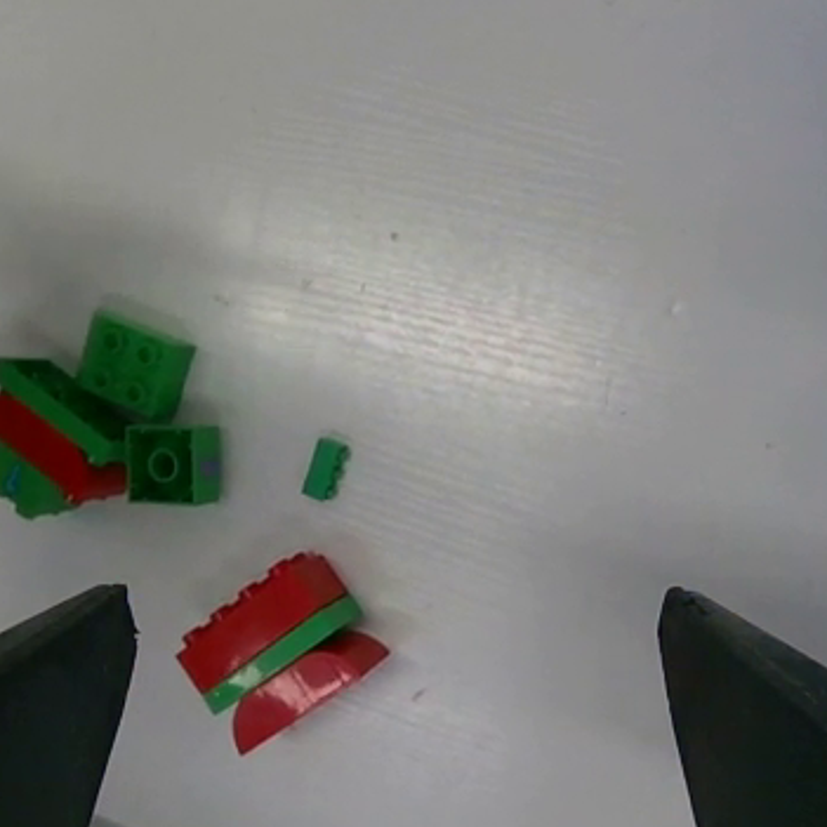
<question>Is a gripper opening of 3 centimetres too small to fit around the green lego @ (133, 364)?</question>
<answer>yes</answer>
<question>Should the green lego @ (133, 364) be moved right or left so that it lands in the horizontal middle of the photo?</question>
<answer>right</answer>
